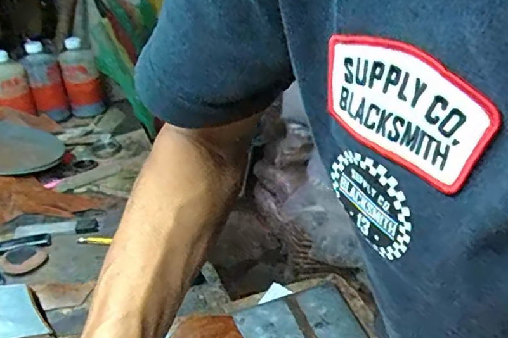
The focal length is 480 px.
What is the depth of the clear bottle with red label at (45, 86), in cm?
98.4
